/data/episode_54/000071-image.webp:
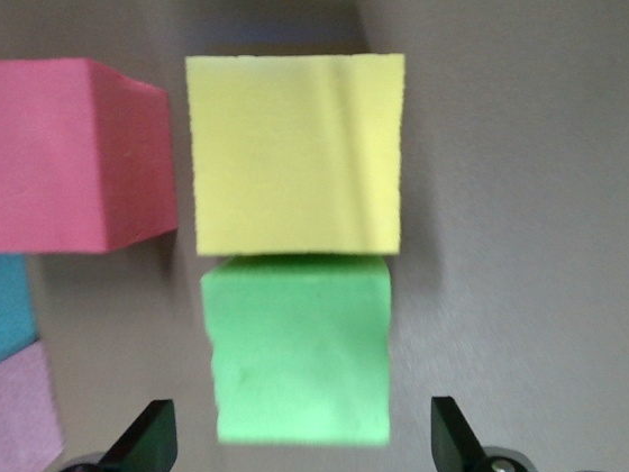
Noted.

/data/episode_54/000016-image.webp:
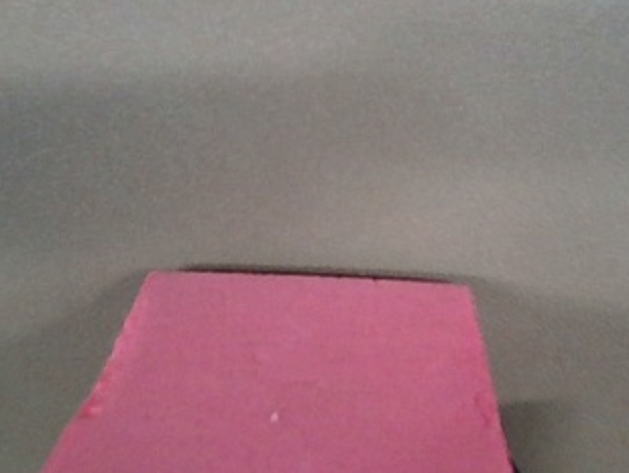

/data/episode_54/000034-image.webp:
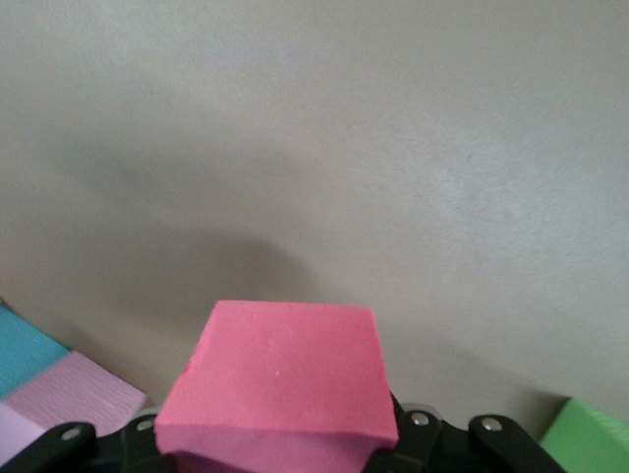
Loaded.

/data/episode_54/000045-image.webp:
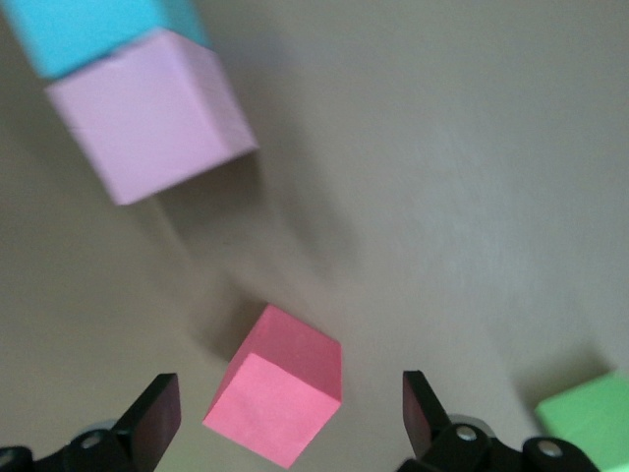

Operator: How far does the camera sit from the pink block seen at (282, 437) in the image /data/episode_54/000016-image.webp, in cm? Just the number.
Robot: 10.9
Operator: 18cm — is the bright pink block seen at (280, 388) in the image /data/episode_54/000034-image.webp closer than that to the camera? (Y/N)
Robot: Y
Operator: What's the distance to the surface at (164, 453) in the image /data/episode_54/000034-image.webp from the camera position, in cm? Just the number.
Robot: 9.1
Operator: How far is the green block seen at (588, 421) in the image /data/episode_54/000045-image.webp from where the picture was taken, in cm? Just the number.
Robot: 24.2
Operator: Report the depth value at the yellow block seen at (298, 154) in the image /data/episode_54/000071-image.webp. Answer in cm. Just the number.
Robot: 12.6
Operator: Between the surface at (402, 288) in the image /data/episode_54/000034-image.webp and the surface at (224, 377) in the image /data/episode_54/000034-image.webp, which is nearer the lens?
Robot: surface at (224, 377) in the image /data/episode_54/000034-image.webp
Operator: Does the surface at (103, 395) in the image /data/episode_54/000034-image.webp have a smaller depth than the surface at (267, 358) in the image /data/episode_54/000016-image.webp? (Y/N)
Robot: N
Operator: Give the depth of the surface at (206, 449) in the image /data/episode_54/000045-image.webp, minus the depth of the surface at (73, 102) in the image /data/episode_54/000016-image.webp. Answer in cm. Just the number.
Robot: 15.2
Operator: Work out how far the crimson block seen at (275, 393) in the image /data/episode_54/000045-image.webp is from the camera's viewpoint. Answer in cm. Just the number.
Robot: 19.9
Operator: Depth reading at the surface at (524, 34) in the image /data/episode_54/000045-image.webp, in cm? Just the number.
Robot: 20.4
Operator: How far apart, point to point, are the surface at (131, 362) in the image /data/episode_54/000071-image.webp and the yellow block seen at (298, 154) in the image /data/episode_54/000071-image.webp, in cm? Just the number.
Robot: 14.5
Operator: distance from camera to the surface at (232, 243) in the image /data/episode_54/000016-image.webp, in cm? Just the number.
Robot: 15.3
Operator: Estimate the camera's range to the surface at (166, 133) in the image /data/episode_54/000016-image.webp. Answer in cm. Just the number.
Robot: 14.7
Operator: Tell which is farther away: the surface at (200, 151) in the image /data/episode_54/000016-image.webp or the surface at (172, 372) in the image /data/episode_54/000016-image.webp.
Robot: surface at (200, 151) in the image /data/episode_54/000016-image.webp
